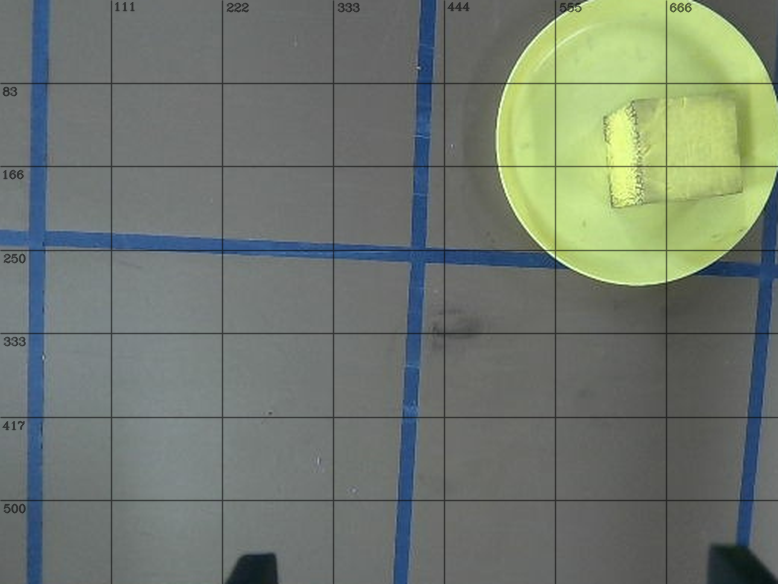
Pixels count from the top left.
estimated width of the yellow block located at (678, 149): 7.8 cm.
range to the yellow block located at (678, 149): 40.4 cm.
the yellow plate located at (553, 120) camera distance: 45.9 cm.
